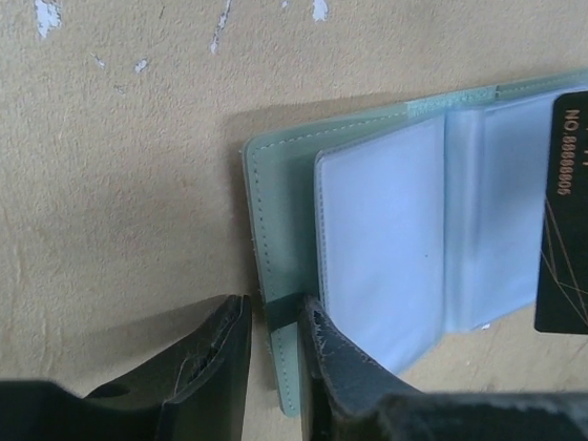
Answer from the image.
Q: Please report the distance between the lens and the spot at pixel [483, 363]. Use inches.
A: Close to 8.9 inches.
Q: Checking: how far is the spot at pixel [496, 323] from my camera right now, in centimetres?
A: Maybe 21.9 centimetres.
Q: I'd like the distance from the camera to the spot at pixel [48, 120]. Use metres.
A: 0.111 metres, roughly.
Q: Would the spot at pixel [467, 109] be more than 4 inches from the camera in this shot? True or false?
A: true
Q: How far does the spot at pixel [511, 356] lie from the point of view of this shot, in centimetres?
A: That's 23.5 centimetres.
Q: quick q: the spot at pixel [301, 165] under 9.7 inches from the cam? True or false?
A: true
